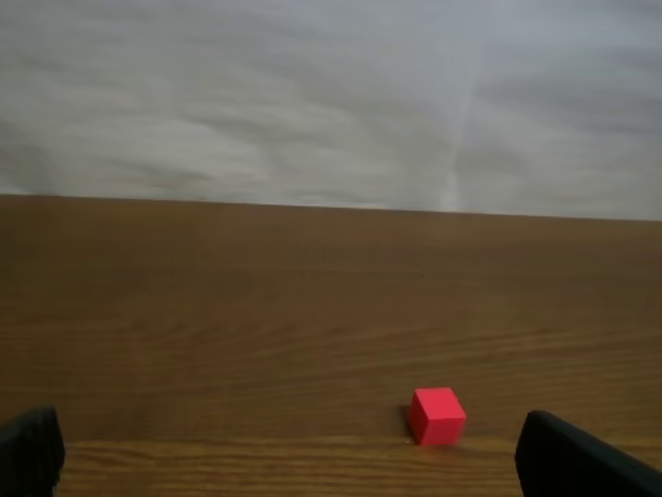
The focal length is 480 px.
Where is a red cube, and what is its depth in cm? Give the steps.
Location: (439, 417)
Opposite edges: (408, 416), (465, 416)
Apparent size = 465 - 408 = 57 px
Actual size ~ 3.6 cm
Distance = focal length * actual size / apparent size = 480 * 3.6 / 57 = 30.3 cm
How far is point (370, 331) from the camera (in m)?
0.412
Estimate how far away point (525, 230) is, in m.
0.617
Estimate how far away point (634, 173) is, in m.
0.640
